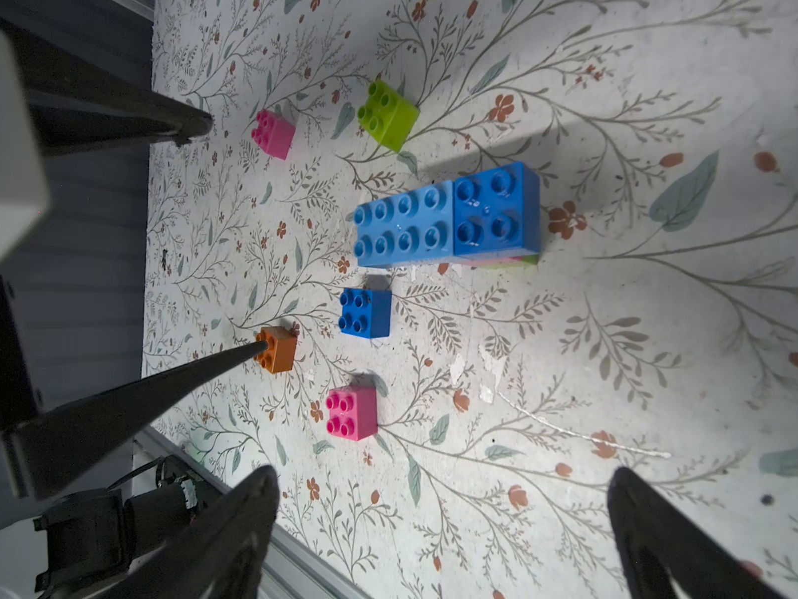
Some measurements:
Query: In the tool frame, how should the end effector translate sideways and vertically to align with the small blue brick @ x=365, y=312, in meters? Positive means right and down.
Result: (-0.059, +0.028)
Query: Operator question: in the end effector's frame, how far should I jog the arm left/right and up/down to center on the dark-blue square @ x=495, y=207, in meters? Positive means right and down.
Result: (+0.018, -0.056)
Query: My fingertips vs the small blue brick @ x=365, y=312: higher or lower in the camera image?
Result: lower
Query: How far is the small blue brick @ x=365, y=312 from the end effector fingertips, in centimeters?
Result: 15.5
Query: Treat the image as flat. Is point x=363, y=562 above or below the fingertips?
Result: below
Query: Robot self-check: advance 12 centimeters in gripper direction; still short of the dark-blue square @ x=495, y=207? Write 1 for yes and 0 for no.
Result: 0
